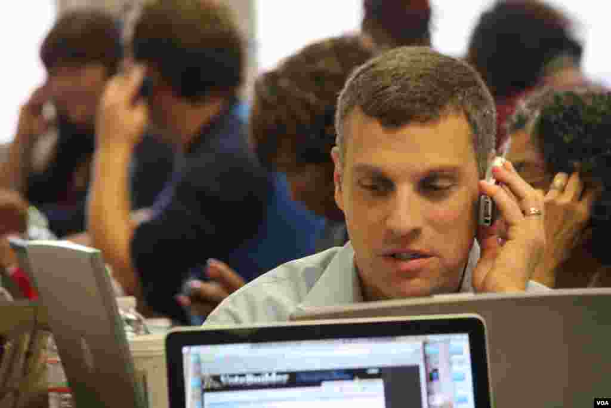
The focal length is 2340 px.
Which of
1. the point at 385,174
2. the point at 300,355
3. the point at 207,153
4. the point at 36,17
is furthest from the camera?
the point at 36,17

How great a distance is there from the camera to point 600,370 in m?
2.67

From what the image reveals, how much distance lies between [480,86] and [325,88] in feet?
5.84

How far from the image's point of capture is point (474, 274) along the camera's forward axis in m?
3.58

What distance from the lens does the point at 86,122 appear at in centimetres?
933

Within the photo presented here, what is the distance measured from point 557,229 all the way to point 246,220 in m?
1.84

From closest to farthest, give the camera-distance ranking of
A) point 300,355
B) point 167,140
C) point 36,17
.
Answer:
point 300,355
point 167,140
point 36,17

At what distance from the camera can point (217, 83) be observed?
6.59 metres

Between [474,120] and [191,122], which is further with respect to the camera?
[191,122]

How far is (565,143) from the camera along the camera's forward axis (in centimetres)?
452

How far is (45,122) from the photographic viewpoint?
33.2 feet

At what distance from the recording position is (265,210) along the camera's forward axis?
6177 mm

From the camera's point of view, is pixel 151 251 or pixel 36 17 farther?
pixel 36 17

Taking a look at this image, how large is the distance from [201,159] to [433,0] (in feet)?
2.72

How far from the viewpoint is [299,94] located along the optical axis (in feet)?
17.4

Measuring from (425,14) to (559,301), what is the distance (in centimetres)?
357

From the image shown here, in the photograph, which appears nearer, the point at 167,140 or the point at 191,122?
the point at 191,122

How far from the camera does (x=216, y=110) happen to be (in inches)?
260

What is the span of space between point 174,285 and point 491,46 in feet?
4.21

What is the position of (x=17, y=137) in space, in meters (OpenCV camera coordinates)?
(-1.24, -0.28, 10.05)

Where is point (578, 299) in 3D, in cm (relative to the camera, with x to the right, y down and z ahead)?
(31, 11, 262)

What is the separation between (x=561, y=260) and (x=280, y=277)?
3.76 ft

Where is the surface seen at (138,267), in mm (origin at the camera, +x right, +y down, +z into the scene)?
(-476, 181, 6695)
